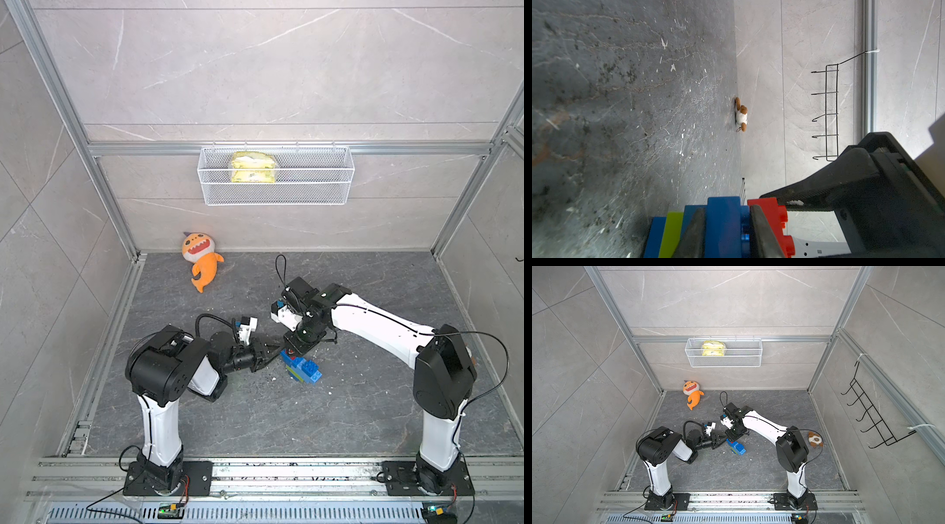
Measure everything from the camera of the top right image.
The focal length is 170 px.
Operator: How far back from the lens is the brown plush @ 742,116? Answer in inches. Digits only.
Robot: 23
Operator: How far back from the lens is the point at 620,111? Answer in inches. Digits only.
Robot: 4
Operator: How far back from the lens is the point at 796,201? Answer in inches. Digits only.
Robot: 5
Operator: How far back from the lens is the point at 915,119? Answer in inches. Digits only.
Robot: 26
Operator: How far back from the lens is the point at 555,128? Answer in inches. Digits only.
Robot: 3
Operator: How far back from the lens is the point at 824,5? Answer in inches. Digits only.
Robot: 26
